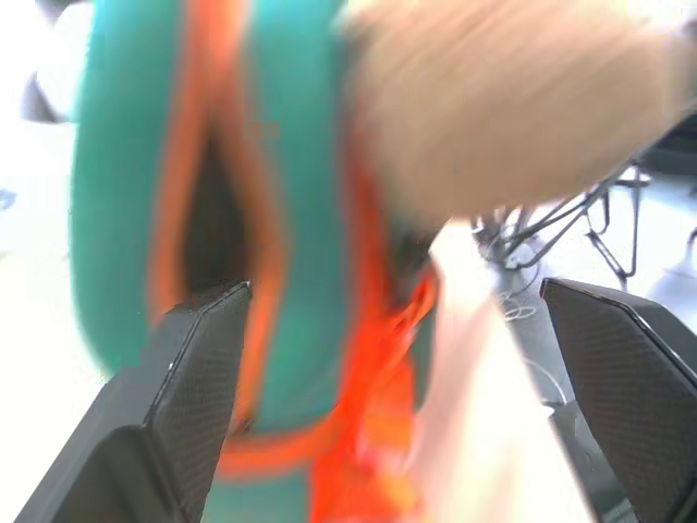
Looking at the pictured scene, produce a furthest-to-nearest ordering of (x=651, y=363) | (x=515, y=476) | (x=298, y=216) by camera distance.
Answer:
(x=515, y=476) > (x=298, y=216) > (x=651, y=363)

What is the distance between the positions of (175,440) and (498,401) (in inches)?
11.95

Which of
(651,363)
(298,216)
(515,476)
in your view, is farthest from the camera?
(515,476)

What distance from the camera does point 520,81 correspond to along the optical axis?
7.4 cm

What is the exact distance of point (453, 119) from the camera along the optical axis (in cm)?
8.1

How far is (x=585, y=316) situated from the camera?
0.087m

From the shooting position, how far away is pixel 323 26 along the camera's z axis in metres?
0.090

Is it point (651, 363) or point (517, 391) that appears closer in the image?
point (651, 363)

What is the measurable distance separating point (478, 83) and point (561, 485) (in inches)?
11.05

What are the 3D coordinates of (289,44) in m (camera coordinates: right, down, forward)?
(-0.012, -0.047, 0.090)

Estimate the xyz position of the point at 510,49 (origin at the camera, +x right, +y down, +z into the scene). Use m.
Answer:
(0.028, -0.037, 0.072)

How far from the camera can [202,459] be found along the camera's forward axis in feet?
0.230

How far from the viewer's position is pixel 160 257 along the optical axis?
9.7 cm

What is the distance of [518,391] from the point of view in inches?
12.91

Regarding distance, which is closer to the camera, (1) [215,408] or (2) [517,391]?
(1) [215,408]

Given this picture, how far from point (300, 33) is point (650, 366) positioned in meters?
0.090

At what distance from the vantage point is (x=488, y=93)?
0.076 meters

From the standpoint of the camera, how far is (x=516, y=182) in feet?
0.286

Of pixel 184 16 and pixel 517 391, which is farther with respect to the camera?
pixel 517 391

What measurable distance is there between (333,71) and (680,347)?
0.261ft

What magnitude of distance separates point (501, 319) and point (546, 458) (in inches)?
5.34

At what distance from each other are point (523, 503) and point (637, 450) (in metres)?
0.231

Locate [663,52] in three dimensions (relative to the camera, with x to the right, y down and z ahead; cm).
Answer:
(5.2, -3.5, 7.0)
